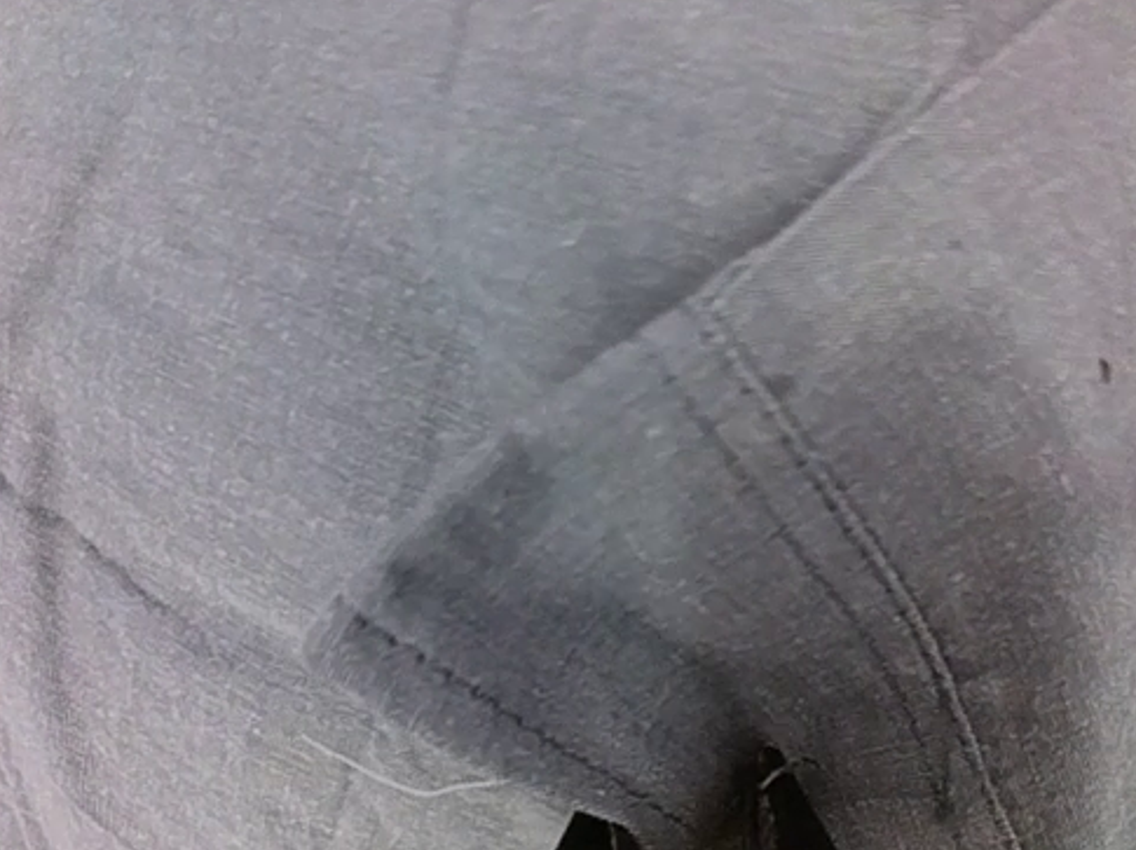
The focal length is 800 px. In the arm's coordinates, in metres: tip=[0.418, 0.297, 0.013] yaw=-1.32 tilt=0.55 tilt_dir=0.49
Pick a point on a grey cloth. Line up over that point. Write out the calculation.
Grey cloth: pixel (340, 132)
Where the gripper would land: (694, 772)
Error right in the image ≈ -0.055 m
Error up in the image ≈ 0.093 m
Image right, in the arm's axes = (cos(yaw), sin(yaw)) = (cos(-1.32), sin(-1.32)) = (0.248, -0.969)
Image up, in the arm's axes = (-sin(yaw), cos(yaw)) = (0.969, 0.248)
Move = error right × image right + error up × image up = -0.055 × (0.248, -0.969) + 0.093 × (0.969, 0.248) = (0.076, 0.076) m
Goal = tip + move = (0.418, 0.297) + (0.076, 0.076) = (0.494, 0.373) m
Length of the move = √(0.076² + 0.076²) = 0.107 m
Already lined up (within 0.02 m)? 0.107 ≥ 0.02, so no
